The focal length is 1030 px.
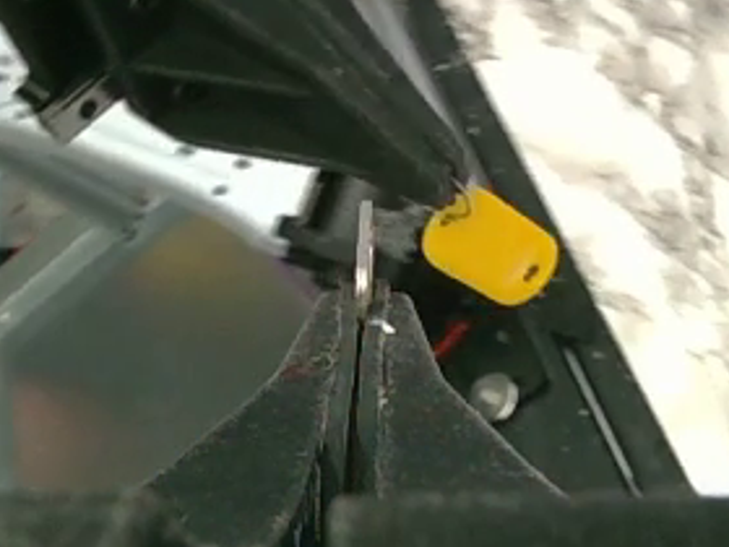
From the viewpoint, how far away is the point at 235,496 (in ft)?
0.266

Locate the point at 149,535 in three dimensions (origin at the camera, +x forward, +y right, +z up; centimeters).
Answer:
(4.2, -0.8, -1.0)

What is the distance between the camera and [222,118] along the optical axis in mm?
246

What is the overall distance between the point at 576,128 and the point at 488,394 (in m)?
0.177

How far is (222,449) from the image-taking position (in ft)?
0.306

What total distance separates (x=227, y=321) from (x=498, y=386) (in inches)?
10.05

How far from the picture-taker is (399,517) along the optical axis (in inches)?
1.35

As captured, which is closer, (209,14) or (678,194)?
(209,14)

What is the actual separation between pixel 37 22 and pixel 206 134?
46 mm

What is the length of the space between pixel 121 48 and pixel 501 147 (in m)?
0.473

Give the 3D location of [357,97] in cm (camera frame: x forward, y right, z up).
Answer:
(21.6, -0.1, 3.8)

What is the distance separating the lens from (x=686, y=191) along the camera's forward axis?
0.577m

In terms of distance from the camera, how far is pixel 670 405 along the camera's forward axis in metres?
0.540

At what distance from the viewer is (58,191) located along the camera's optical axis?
85.6 cm

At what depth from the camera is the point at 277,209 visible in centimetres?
53.2

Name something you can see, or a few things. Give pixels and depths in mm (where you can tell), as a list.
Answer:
- keyring [365,246]
- key [488,246]: 237 mm

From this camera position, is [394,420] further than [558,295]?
No

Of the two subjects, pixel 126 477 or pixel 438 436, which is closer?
pixel 438 436
